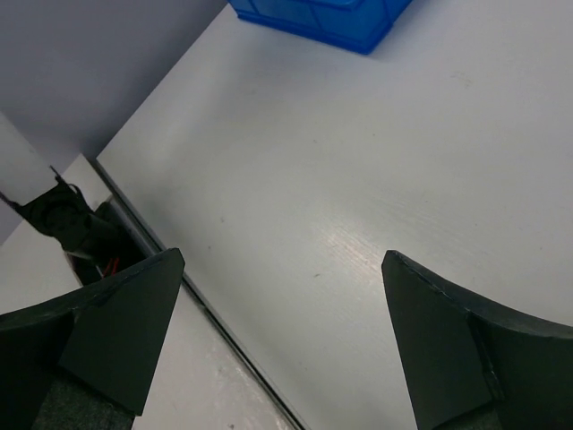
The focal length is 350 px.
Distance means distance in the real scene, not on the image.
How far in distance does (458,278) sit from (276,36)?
0.489 metres

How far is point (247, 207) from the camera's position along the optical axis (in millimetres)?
459

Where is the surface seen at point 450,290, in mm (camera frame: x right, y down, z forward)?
(43, 22, 96)

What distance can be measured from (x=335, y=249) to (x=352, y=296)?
0.055 meters

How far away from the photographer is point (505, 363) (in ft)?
0.203

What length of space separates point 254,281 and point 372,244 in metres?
0.143

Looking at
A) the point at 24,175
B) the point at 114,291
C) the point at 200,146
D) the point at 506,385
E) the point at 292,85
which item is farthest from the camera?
the point at 200,146

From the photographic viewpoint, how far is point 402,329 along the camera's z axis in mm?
122

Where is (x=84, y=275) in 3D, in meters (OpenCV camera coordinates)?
(-0.334, 0.100, 0.553)

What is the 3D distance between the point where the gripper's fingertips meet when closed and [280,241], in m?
0.264

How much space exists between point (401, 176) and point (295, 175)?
133mm

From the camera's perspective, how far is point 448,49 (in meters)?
0.418

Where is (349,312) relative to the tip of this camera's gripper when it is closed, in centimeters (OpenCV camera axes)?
(6.0, 7.8, 19.2)

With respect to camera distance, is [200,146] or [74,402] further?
[200,146]

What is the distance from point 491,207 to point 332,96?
251mm

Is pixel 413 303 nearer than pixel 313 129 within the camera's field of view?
Yes

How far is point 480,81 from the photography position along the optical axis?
38.1cm

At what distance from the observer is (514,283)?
28.8 centimetres

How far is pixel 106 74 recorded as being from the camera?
681 millimetres

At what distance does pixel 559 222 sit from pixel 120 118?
2.510 ft

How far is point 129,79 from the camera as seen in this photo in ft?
2.331

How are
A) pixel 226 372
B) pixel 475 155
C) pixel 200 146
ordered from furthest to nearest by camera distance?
pixel 200 146, pixel 226 372, pixel 475 155

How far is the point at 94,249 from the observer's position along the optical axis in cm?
48.8

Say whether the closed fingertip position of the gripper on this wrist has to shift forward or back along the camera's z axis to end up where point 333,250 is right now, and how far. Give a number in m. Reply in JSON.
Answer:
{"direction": "forward", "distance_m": 0.228}

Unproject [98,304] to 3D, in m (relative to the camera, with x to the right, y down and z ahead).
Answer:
(-0.050, 0.023, 0.088)

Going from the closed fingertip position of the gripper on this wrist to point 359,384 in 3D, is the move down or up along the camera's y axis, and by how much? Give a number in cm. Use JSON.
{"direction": "down", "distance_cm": 13.4}

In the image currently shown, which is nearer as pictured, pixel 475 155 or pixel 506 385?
pixel 506 385
